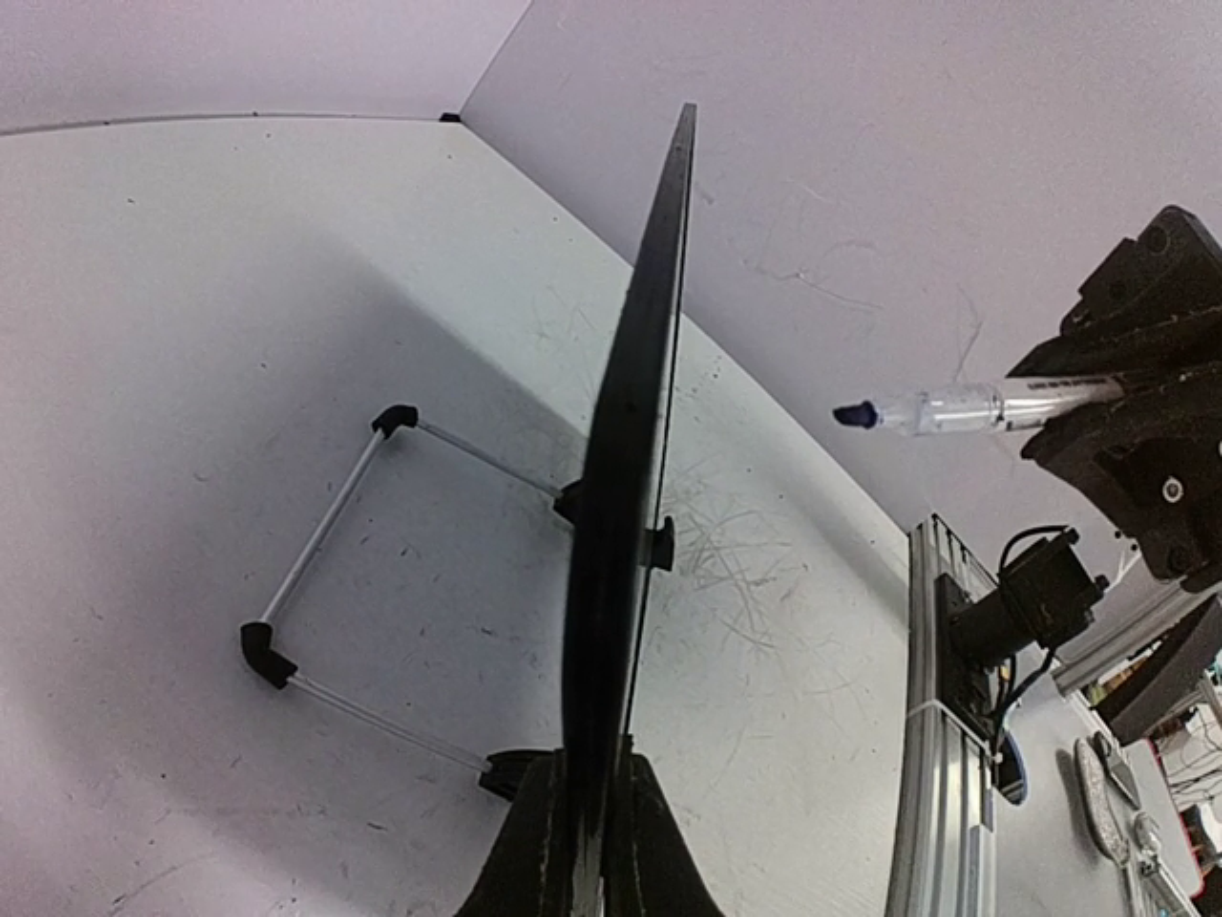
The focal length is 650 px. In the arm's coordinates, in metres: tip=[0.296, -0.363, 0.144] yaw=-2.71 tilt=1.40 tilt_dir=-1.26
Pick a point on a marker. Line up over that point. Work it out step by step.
Marker: at (1003, 405)
Where the gripper would land: (352, 897)
Gap right in the image ≈ 0.035 m
Gap up in the image ≈ 0.040 m
Image right, in the arm's axes = (cos(yaw), sin(yaw)) = (cos(-2.71), sin(-2.71)) = (-0.908, -0.418)
Image up, in the arm's axes = (-sin(yaw), cos(yaw)) = (0.418, -0.908)
Move = gap right * image right + gap up * image up = 0.035 * (-0.908, -0.418) + 0.040 * (0.418, -0.908) = (-0.015, -0.051) m
New position = tip + move = (0.296, -0.363) + (-0.015, -0.051) = (0.281, -0.414) m
Length of the move = sqrt((-0.015)^2 + (-0.051)^2) = 0.053 m
Already lined up (within 0.02 m)? 0.053 >= 0.02, so no
